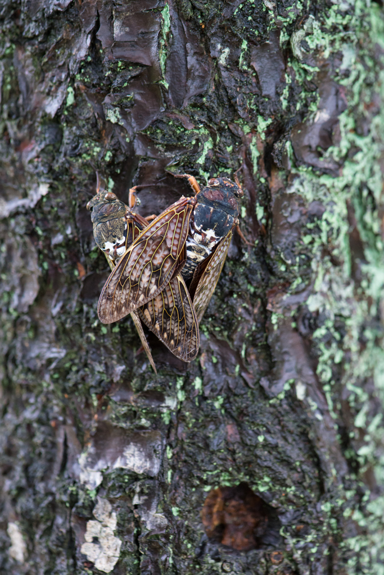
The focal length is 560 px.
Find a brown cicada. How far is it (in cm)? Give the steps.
Position in the image: (166, 302)
Endpoints: (99, 192), (190, 359)
Apparent size = √((190 - 99)² + (359 - 192)²) = 190 px
Actual size ≈ 6.0 cm
Depth = focal length × actual size / apparent size = 560 × 6.0 / 190 = 17.7 cm
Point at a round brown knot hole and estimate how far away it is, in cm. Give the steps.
Position in the image: (237, 518)
Endpoints: (204, 501), (267, 532)
Apparent size = √((267 - 204)² + (532 - 501)²) = 70 px
Actual size ≈ 2.3 cm
Depth = focal length × actual size / apparent size = 560 × 2.3 / 70 = 18.4 cm
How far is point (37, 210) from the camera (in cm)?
18.9
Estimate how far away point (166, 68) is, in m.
0.170
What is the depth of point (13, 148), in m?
0.193
